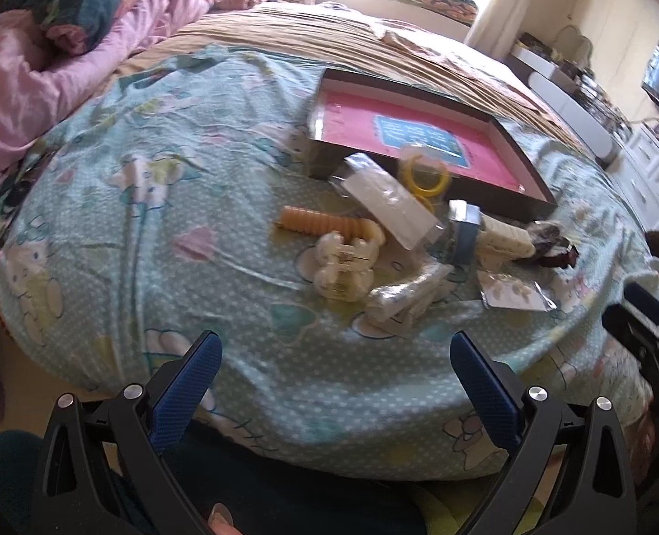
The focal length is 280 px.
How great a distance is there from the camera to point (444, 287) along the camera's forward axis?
198mm

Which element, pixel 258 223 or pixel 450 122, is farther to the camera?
pixel 450 122

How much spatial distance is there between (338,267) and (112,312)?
0.164 m

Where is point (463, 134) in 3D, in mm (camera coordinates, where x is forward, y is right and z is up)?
(364, 210, 208)

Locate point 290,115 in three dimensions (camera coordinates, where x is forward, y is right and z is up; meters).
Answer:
(0.294, -0.047, 0.180)

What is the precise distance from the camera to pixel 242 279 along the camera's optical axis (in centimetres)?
17.8

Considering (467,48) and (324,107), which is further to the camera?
(467,48)

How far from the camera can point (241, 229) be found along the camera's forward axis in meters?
0.196

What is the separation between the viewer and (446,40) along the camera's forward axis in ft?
3.461

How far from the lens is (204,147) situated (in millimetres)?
243

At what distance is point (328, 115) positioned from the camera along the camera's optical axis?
312mm

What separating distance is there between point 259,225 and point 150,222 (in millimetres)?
91

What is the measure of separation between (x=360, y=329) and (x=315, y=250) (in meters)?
0.064

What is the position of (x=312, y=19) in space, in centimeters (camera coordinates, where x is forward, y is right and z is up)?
(79.1, -7.6, 100.4)

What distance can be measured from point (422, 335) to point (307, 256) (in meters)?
0.095

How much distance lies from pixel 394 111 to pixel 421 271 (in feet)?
0.953

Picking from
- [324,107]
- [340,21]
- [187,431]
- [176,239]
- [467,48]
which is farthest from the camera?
[467,48]

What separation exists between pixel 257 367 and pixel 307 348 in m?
0.033

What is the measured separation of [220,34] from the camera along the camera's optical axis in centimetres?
54.0

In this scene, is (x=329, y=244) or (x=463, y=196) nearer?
(x=329, y=244)

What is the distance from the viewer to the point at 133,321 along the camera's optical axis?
154mm

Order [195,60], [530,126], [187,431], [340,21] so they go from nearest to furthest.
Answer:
1. [187,431]
2. [195,60]
3. [530,126]
4. [340,21]

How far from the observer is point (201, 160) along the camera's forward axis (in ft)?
0.755
